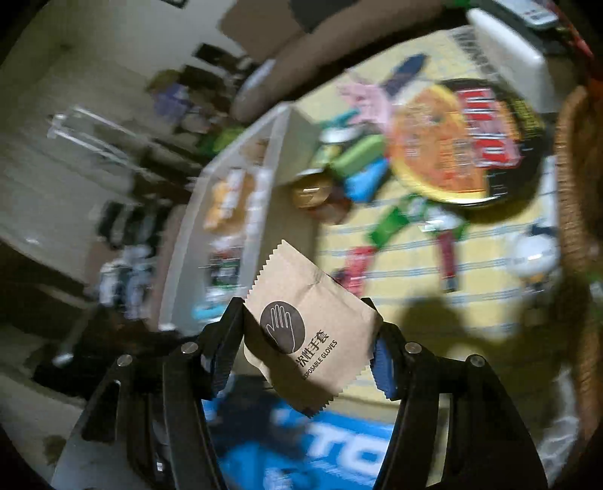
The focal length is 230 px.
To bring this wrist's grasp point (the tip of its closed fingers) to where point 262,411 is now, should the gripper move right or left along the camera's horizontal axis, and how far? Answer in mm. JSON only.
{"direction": "left", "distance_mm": 42}

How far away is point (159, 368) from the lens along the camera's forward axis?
6.6 centimetres

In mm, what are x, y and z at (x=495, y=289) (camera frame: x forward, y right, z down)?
(144, 167, 40)

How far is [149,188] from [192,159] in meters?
0.38

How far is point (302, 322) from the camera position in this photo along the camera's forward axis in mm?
95

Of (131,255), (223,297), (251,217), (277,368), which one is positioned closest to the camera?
(277,368)

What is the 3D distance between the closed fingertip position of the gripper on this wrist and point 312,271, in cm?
3.8

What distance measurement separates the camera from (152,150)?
143.1 cm

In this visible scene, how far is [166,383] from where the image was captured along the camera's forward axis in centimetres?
5.6

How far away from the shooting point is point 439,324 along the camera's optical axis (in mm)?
173

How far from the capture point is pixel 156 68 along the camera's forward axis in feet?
4.61

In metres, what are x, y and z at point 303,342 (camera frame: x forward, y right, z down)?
(0.093, 0.002, 0.042)

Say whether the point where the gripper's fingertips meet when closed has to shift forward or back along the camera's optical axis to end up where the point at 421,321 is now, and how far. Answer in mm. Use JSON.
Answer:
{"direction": "forward", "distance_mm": 59}

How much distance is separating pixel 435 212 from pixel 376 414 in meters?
0.21

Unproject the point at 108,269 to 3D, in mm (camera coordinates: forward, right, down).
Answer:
(936, -1031, 141)

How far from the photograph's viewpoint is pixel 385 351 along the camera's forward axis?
3.06 inches

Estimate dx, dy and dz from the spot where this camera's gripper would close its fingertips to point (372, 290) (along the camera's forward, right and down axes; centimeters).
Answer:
(11.0, 7.7, 1.4)

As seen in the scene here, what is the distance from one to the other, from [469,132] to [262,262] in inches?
9.89

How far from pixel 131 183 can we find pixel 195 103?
2.771 feet

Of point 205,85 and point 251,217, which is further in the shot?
point 205,85

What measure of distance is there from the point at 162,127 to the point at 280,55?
1334mm

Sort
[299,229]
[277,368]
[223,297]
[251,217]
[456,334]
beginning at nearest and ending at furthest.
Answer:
[277,368], [456,334], [299,229], [223,297], [251,217]

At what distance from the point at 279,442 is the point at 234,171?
51.0 cm

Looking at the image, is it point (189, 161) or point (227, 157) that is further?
point (189, 161)

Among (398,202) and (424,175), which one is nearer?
(424,175)

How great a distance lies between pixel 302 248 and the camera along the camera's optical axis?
1.003 feet

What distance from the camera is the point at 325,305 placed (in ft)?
0.31
